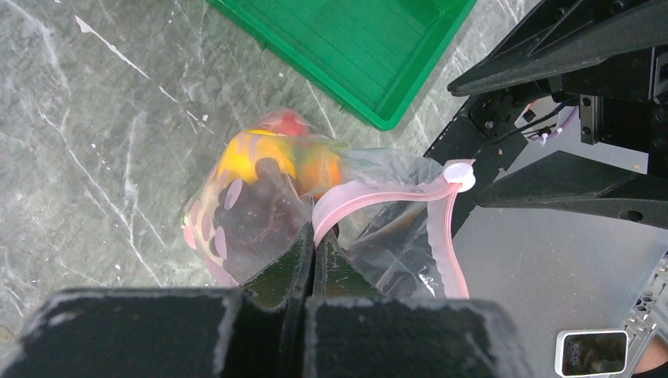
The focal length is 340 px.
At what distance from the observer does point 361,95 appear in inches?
18.69

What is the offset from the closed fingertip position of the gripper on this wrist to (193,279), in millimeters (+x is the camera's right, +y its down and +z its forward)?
(-167, 93, 271)

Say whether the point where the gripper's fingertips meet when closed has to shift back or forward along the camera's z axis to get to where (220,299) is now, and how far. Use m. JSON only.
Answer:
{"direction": "back", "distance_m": 0.115}

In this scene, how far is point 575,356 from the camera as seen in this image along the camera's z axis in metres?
0.574

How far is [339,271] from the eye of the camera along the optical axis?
0.092 m

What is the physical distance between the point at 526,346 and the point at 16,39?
812 millimetres

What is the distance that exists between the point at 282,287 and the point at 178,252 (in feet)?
1.254

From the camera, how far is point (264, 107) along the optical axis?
0.441 meters

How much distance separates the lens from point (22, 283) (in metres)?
0.373

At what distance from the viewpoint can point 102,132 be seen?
1.286ft

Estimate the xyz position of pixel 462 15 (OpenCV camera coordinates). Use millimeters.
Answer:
(173, -235, 450)

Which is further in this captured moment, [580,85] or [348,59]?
[348,59]

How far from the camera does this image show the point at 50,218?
0.379 meters

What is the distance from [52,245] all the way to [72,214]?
0.040 m

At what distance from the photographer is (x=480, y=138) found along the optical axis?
0.525 metres

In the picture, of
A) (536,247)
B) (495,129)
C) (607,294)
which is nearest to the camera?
(495,129)

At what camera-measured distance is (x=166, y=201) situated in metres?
0.411

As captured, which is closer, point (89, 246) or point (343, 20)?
point (89, 246)

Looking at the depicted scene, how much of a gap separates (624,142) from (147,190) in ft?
1.479

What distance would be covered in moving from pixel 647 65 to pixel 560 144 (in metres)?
0.463

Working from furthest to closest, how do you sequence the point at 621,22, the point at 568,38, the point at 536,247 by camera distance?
the point at 536,247 → the point at 568,38 → the point at 621,22

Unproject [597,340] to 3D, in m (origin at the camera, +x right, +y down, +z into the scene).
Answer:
(0.461, 0.261, 0.586)

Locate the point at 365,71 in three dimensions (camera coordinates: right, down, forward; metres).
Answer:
(0.046, -0.168, 0.476)

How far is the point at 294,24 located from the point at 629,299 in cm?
75.1

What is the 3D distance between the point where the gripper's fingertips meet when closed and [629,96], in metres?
0.181

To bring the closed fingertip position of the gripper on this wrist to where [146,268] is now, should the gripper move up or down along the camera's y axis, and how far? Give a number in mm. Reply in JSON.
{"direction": "down", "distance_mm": 76}
